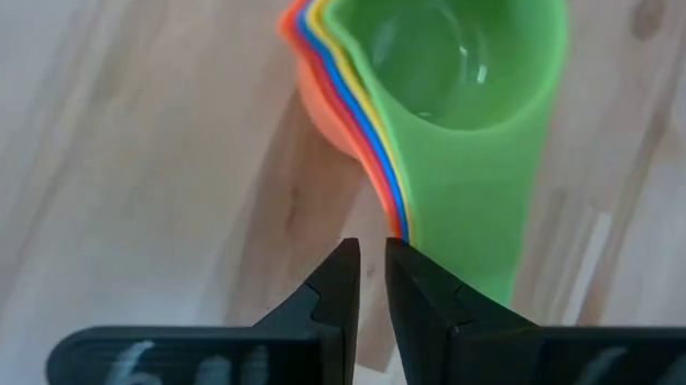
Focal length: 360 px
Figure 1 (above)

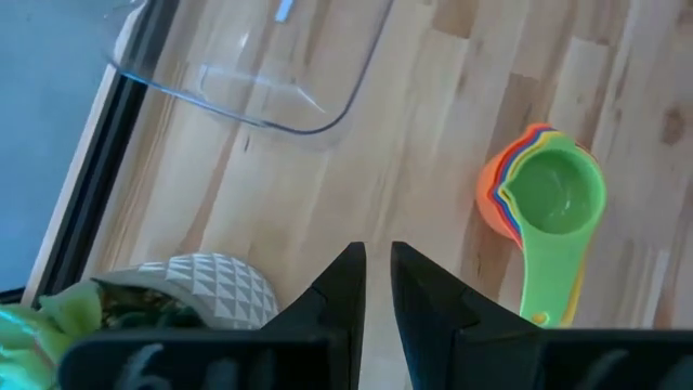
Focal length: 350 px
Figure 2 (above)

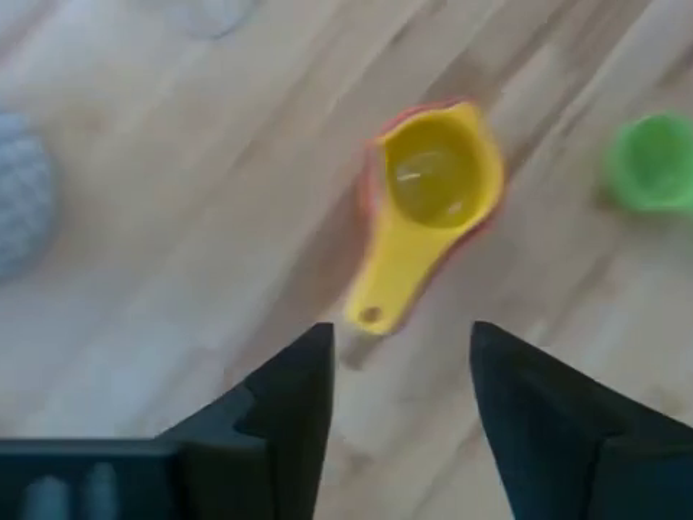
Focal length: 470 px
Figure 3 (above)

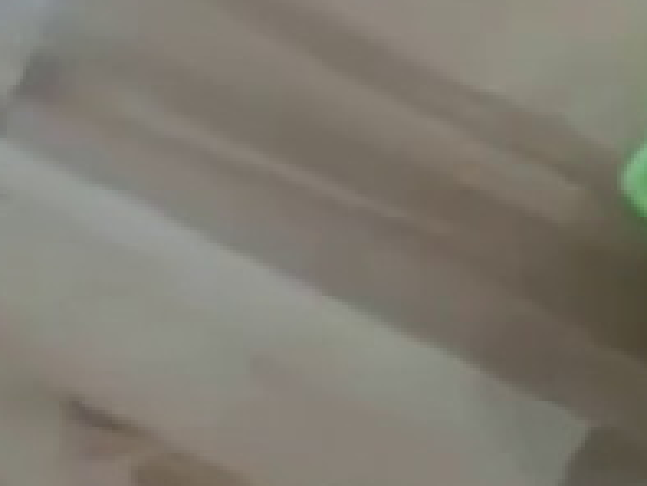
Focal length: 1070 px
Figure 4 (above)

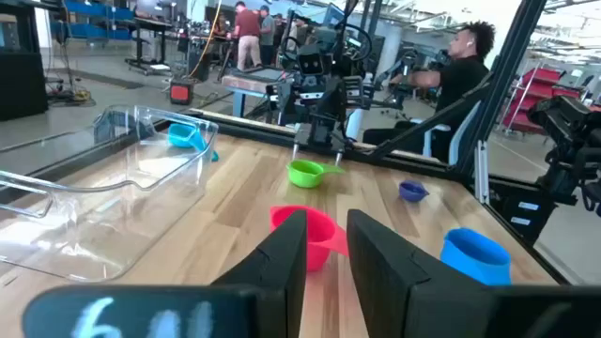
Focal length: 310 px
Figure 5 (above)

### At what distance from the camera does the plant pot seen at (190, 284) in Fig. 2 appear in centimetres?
20.0cm

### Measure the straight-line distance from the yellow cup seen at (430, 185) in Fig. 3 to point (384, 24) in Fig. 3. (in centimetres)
13.0cm

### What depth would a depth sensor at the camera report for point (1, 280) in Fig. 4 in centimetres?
23.9cm

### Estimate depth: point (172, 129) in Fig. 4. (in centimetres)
23.6cm

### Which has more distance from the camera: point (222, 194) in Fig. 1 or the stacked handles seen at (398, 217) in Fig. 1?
Point (222, 194) in Fig. 1

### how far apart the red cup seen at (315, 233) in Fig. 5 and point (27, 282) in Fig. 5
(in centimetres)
28.5cm

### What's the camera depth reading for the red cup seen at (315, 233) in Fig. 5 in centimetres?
37.9cm

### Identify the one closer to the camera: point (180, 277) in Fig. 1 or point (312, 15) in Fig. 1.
Point (312, 15) in Fig. 1

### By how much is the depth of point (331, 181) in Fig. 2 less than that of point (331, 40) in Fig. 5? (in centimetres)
26.8cm

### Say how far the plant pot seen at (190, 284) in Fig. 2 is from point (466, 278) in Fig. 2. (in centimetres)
22.3cm

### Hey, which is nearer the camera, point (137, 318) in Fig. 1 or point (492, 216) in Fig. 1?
Point (492, 216) in Fig. 1

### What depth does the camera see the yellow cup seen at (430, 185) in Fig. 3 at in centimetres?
29.4cm

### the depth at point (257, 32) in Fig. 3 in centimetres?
32.5cm

